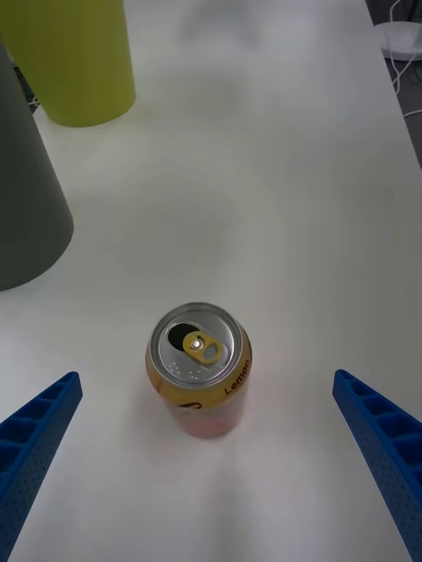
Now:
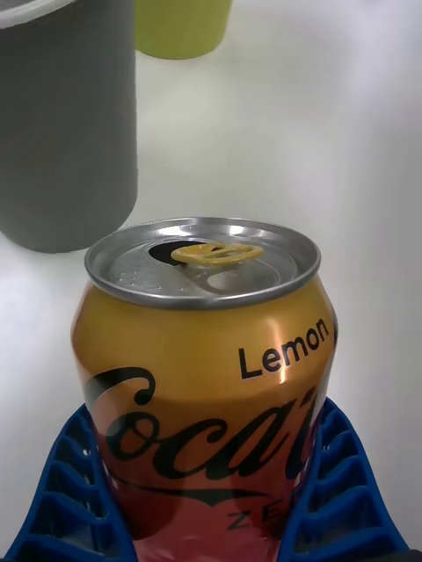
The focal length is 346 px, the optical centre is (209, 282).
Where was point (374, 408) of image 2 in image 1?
[321, 354]
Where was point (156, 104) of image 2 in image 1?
[81, 160]
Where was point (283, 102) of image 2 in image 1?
[190, 131]
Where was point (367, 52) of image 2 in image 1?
[255, 80]
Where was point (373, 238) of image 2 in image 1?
[289, 212]
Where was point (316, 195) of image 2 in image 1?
[231, 192]
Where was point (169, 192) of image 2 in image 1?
[99, 221]
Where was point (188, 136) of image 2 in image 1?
[112, 176]
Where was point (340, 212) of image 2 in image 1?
[255, 200]
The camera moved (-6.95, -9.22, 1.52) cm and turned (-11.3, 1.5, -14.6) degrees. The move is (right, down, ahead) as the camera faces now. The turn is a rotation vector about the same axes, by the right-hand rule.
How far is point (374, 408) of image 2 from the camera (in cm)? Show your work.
In image 1: (321, 354)
Lens distortion: small
Corrected for the turn = (321, 354) rotated by (11.3, -1.5, 14.6) degrees = (296, 309)
Disparity in y = 309 - 408 = -99 px
Pixels from centre = 309 - 282 = 27 px
Depth = (focal length × move down - pixels from centre × move ahead) / disparity = (346 × (-9.22) - 27 × 1.52) / (-99) = (-3190.12 - 41.04) / (-99) = -3231.16 / (-99) = 32.6 cm
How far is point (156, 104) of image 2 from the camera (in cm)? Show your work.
In image 1: (81, 160)
Lens distortion: small
Corrected for the turn = (81, 160) rotated by (11.3, -1.5, 14.6) degrees = (105, 41)
Disparity in y = 41 - 104 = -63 px
Pixels from centre = 41 - 282 = -241 px
Depth = (focal length × move down - pixels from centre × move ahead) / disparity = (346 × (-9.22) - (-241) × 1.52) / (-63) = (-3190.12 - (-366.32)) / (-63) = -2823.8 / (-63) = 44.8 cm
